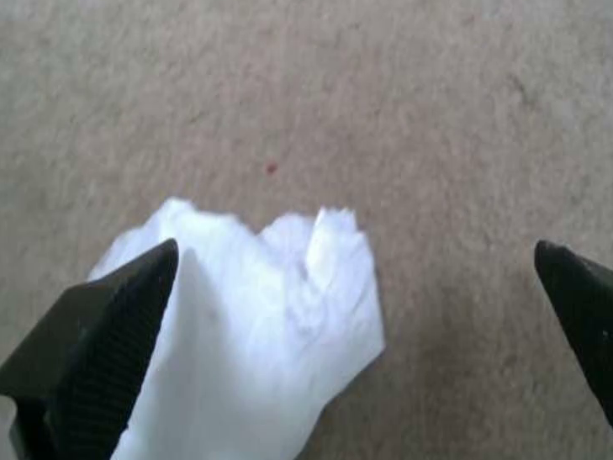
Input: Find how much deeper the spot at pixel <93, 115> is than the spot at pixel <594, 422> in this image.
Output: 3.8 centimeters.
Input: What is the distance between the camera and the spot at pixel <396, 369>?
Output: 14.0 centimeters.
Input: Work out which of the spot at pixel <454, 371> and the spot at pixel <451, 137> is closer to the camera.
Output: The spot at pixel <454, 371>.
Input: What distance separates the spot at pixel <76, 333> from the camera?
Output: 8.0 centimeters.
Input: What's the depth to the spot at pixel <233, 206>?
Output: 16.0 centimeters.
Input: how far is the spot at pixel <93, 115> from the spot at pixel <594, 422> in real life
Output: 20.8 centimeters.
